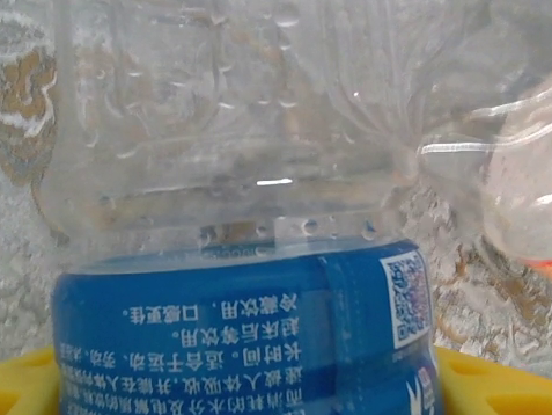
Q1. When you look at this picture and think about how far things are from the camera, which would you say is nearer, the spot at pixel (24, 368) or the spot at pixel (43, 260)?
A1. spot at pixel (24, 368)

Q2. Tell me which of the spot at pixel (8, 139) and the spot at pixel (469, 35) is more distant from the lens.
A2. spot at pixel (469, 35)

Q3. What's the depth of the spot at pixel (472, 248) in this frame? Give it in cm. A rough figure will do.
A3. 13

